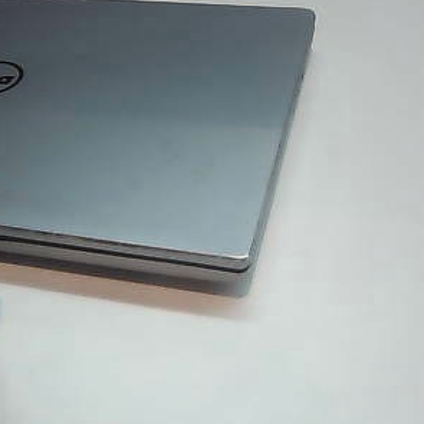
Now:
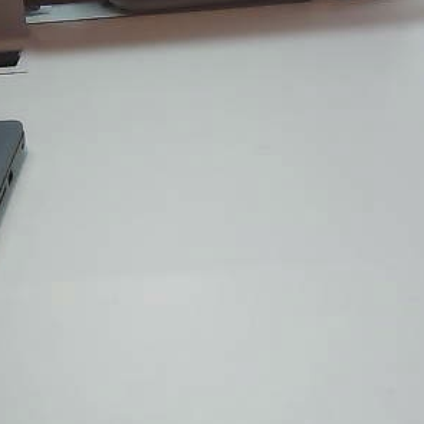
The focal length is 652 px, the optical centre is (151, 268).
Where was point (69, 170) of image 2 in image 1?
[372, 78]
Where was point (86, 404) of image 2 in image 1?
out of view
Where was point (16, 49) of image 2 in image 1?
out of view
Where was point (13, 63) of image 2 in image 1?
out of view
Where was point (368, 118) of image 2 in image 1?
out of view
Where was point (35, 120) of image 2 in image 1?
[319, 12]
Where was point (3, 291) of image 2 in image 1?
[307, 218]
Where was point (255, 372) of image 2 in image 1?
out of view
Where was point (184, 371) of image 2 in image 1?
out of view
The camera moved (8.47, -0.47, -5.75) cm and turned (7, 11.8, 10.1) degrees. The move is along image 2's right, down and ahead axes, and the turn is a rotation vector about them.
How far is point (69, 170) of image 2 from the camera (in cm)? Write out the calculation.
In image 1: (372, 78)
Lens distortion: small
Without the rotation = (372, 78) rotated by (-7, -11.8, -10.1) degrees = (200, 146)
Disparity in x = 200 - 69 = 131 px
Pixels from centre = 200 - 151 = 49 px
Depth = (focal length * move right - pixels from centre * move ahead) / disparity = (652 * 8.47 - 49 * (-5.75)) / 131 = (5522.44 - (-281.75)) / 131 = 5804.19 / 131 = 44.3 cm
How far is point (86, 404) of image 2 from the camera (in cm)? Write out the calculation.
In image 1: out of view, so can't triangulate
Depth by eye ≈ 27.6 cm
